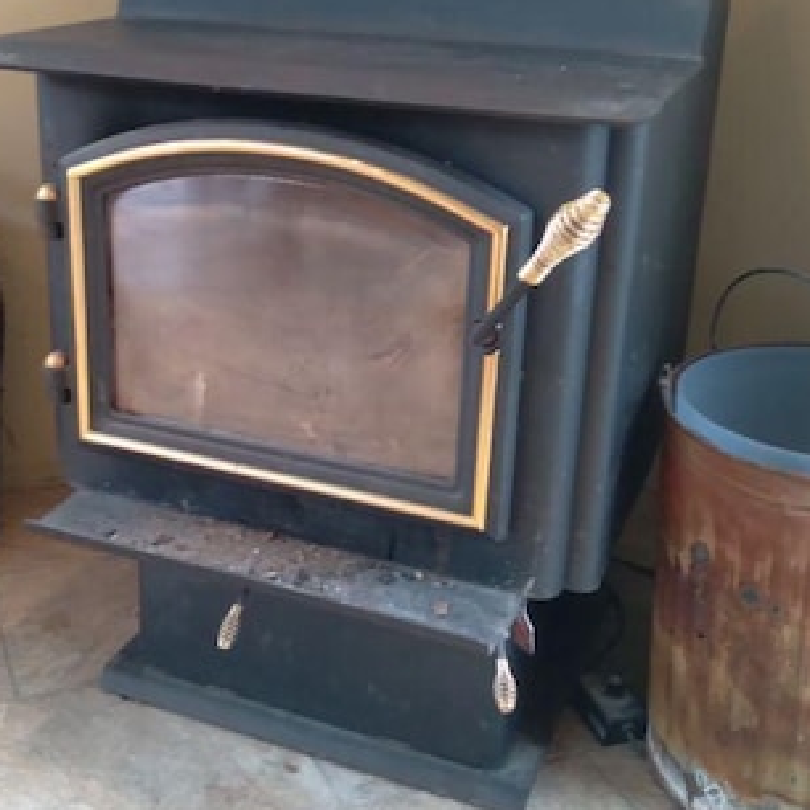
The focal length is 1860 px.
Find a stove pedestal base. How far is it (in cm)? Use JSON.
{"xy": [324, 649], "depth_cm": 174.1}
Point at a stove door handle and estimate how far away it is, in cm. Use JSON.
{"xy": [546, 260], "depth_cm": 143.6}
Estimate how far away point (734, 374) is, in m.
1.725
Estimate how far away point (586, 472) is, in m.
1.532
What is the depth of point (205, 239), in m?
1.600
